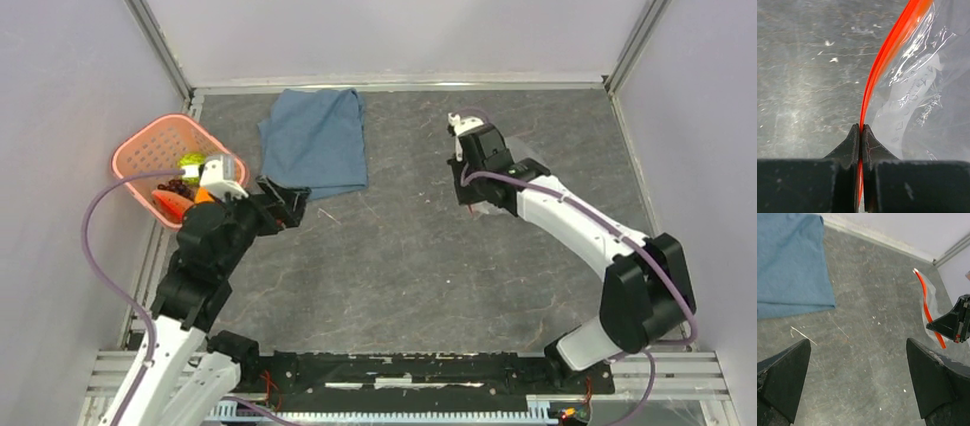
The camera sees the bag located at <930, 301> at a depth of 74 cm.
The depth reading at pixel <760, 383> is 7 cm.
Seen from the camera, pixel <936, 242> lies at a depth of 83 cm.
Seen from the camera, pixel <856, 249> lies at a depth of 61 cm.
